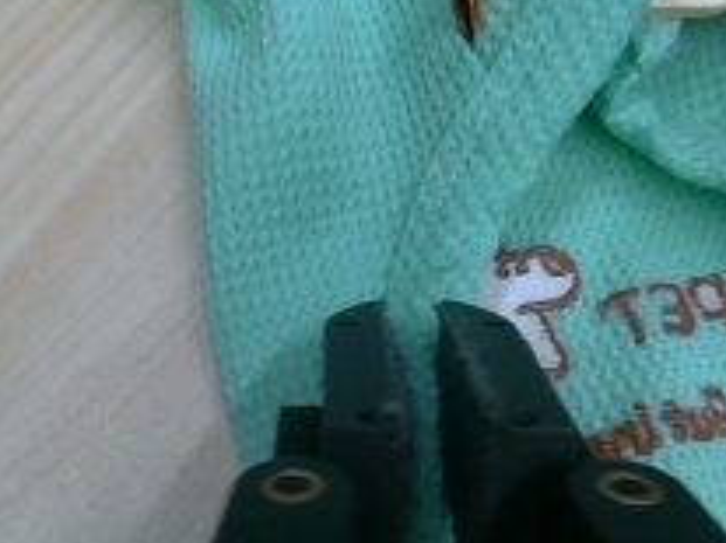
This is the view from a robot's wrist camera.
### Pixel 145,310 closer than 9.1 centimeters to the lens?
no

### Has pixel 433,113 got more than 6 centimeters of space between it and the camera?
yes

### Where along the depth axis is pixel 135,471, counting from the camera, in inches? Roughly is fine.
Depth: 4 inches.

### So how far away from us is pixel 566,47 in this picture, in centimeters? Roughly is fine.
10 centimeters or so.

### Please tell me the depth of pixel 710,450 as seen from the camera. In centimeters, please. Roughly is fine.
Maybe 10 centimeters.

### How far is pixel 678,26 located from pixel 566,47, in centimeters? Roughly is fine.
It's about 2 centimeters.

